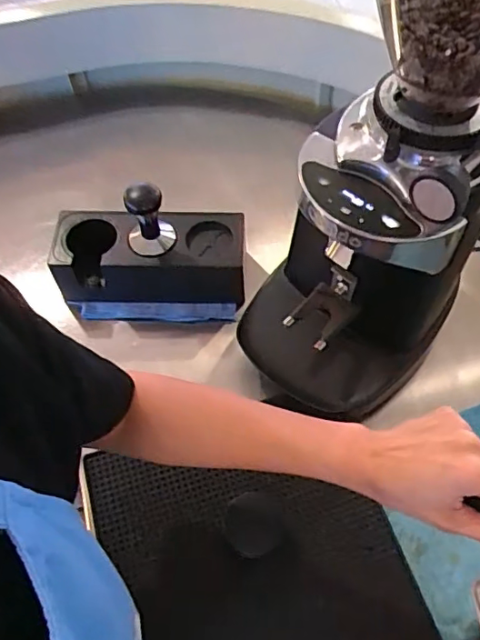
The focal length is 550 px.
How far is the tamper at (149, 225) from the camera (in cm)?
65.1
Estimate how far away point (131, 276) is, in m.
0.64
